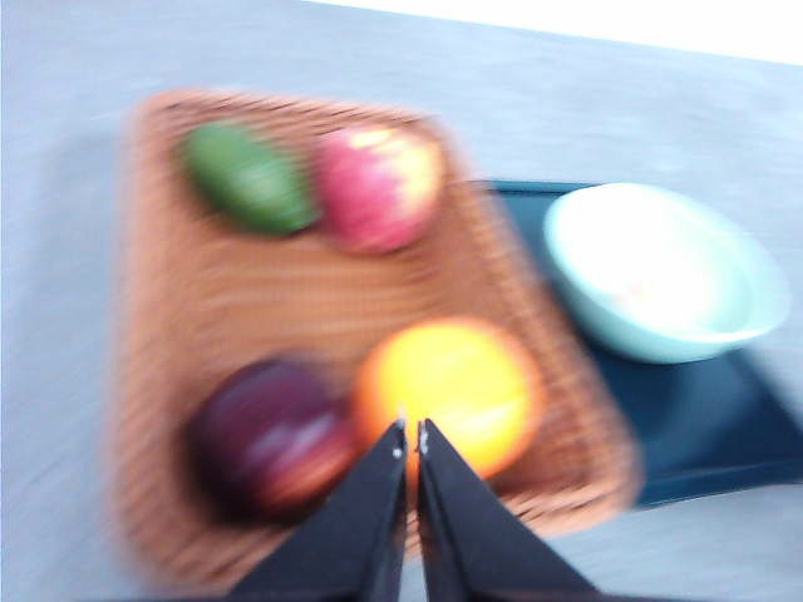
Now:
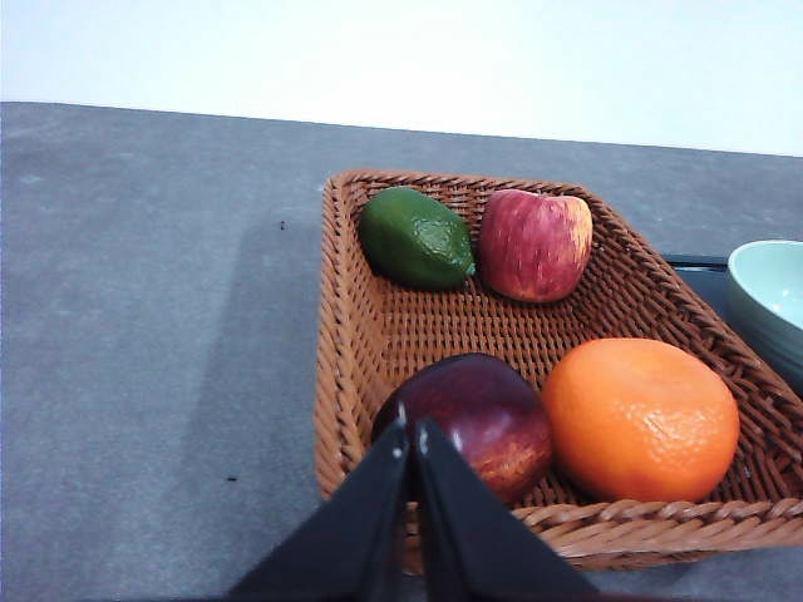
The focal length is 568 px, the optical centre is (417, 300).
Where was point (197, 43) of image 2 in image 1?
out of view
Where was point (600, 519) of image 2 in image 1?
hidden
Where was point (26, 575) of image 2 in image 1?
out of view
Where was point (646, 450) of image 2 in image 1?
hidden
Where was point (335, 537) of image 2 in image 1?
on the gripper
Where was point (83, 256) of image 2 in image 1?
out of view
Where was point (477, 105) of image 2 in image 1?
out of view
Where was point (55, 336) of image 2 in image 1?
out of view
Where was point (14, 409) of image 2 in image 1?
out of view
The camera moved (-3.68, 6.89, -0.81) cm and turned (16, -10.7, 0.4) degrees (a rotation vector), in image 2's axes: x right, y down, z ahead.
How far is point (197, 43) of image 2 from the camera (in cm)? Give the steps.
Same point in image 1: out of view, so can't triangulate
Depth by eye ≈ 62.0 cm
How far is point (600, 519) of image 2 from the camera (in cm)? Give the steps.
Same point in image 1: hidden, so can't triangulate
Depth by eye ≈ 17.3 cm
